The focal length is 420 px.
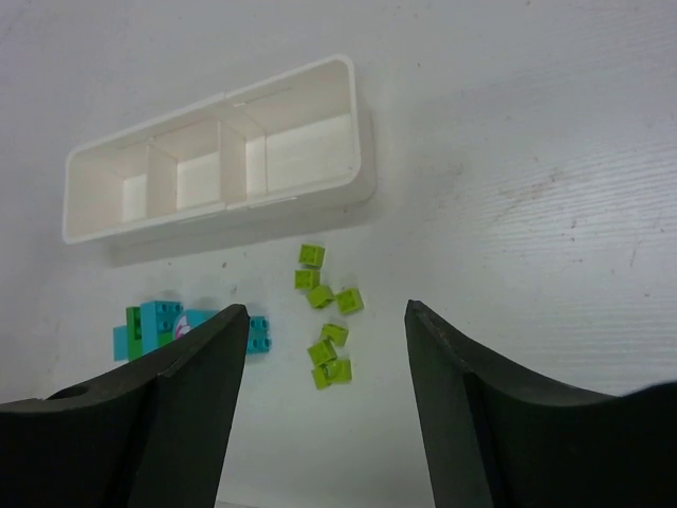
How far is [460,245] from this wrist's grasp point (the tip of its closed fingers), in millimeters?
181

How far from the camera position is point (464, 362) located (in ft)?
0.296

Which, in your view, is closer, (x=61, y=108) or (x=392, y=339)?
(x=392, y=339)

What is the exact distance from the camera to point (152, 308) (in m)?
0.378

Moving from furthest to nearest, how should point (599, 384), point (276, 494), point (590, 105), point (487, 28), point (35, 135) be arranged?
point (35, 135), point (276, 494), point (487, 28), point (590, 105), point (599, 384)

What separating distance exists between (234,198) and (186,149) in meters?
0.089

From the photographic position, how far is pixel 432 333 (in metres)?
0.110

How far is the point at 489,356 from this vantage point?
95 mm

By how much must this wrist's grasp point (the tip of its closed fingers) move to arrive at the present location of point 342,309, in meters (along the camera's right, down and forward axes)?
(0.006, 0.021, 0.175)

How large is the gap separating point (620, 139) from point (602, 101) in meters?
0.029

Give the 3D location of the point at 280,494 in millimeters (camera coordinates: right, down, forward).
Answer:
(-48, 193, 336)

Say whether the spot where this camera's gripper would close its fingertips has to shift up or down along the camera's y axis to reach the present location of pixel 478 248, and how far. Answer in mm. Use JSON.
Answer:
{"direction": "up", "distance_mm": 26}

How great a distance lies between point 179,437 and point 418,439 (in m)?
0.245

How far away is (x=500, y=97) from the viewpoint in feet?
0.998

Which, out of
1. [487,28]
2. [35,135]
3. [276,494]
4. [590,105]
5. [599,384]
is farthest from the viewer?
[35,135]

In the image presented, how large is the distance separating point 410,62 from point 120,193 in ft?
1.087

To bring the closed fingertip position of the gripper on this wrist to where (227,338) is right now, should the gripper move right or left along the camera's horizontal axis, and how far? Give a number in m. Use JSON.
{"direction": "left", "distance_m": 0.029}

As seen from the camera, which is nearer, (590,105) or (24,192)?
(590,105)

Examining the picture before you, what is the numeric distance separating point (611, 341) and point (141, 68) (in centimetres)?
52.8

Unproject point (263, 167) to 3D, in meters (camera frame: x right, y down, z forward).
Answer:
(-0.070, -0.081, 0.382)

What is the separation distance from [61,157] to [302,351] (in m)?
0.415

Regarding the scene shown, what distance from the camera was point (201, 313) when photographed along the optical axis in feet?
1.174

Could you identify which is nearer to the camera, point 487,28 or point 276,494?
point 487,28

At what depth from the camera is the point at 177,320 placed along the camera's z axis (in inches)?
14.29

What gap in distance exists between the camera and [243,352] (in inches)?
5.62

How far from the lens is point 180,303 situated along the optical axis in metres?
0.405

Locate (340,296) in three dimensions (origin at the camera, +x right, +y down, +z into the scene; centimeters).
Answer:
(0.0, 3.1, 32.7)
